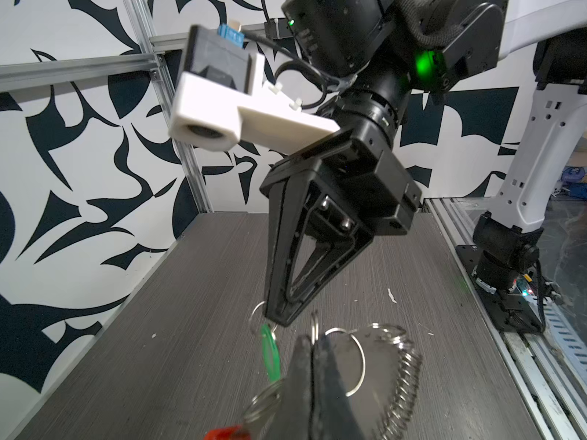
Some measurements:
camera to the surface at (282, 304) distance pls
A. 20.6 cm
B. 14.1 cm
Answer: B.
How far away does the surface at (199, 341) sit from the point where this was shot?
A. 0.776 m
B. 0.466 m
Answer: B.
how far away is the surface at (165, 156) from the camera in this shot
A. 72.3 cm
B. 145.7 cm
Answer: A.
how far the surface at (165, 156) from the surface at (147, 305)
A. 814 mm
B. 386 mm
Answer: B.
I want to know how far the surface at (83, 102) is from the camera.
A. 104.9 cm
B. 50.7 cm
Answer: B.
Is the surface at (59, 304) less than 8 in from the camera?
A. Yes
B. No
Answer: B.
